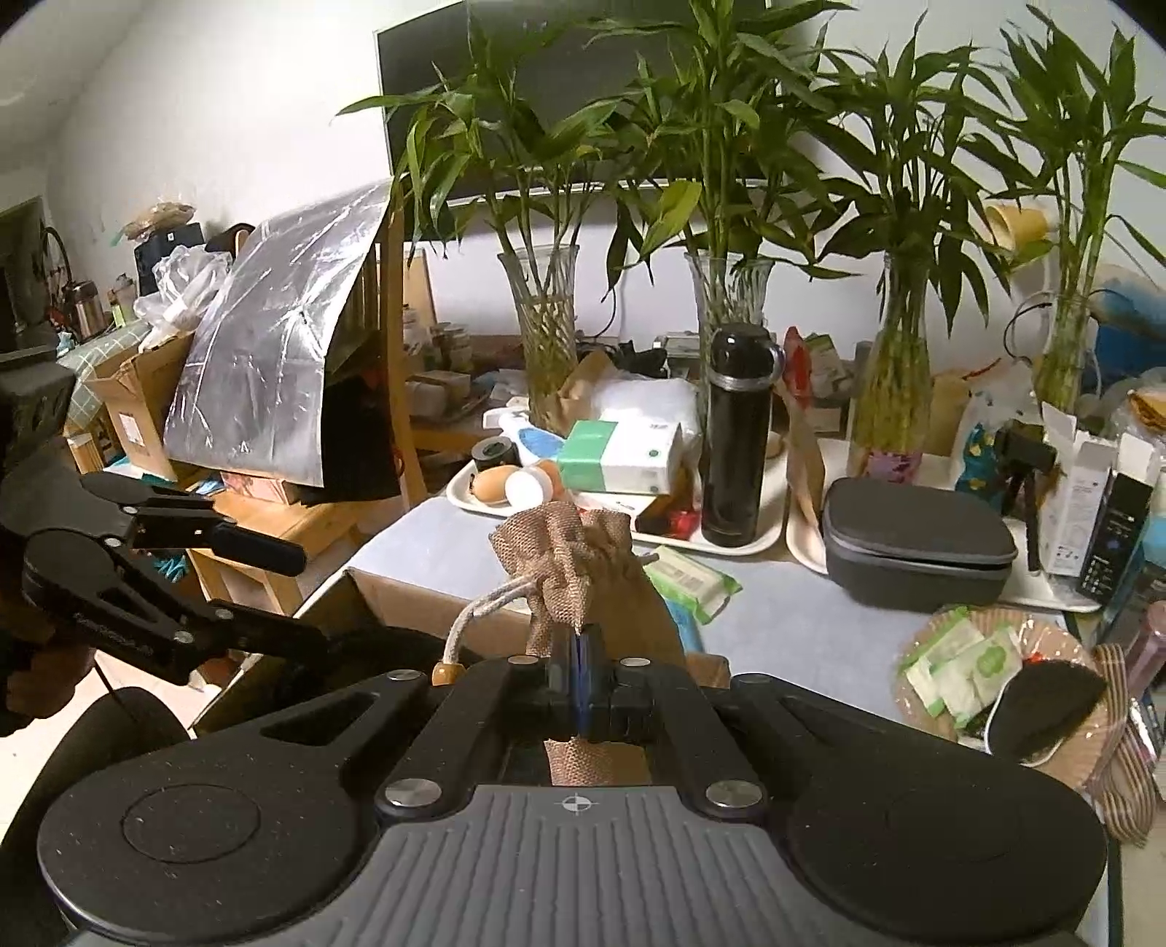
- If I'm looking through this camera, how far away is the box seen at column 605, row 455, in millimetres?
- approximately 622 mm
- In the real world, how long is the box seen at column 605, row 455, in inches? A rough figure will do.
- approximately 6 in
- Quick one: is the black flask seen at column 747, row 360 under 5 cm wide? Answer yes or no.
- no
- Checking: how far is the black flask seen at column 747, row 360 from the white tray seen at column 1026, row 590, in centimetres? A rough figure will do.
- approximately 42 cm
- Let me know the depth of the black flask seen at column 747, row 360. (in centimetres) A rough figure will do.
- approximately 48 cm
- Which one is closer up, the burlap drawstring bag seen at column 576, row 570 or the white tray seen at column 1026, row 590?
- the burlap drawstring bag
